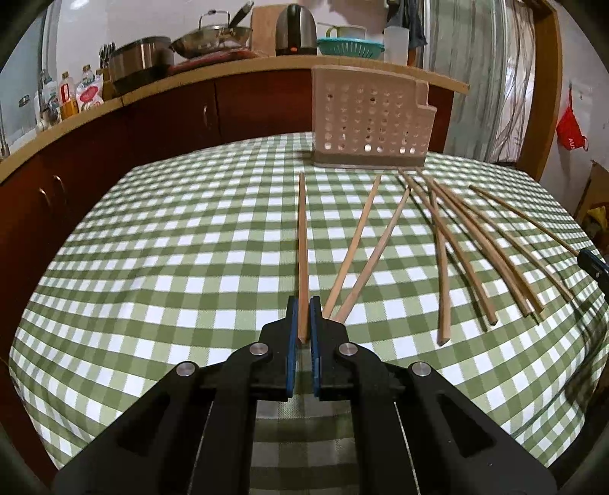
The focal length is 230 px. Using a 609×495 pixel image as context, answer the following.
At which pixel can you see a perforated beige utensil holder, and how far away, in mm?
(369, 122), 274 mm

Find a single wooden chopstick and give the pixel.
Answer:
(302, 243)

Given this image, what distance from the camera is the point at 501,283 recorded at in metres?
0.16

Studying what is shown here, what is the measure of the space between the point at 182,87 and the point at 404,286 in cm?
74.5

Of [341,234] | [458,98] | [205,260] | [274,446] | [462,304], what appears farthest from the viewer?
[458,98]

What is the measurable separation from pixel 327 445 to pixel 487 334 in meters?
0.14

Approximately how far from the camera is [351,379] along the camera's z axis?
63mm

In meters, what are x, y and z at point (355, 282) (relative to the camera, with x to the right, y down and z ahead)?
(0.037, 0.027, 0.168)

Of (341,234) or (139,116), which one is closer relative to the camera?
(341,234)

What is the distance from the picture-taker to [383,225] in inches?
8.69

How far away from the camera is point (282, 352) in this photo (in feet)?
0.24

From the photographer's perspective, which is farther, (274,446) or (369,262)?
(369,262)

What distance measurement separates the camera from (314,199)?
254 millimetres

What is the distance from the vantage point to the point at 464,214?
0.23 meters

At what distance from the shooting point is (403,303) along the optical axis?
152 millimetres

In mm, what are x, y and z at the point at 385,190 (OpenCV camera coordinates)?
(101, -69, 274)

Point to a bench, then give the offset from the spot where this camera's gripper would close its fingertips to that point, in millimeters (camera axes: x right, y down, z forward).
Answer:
(152, 236), offset (-161, -45, 81)

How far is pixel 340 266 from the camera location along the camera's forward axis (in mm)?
180

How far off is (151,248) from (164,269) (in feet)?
0.15

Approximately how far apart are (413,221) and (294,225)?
124mm
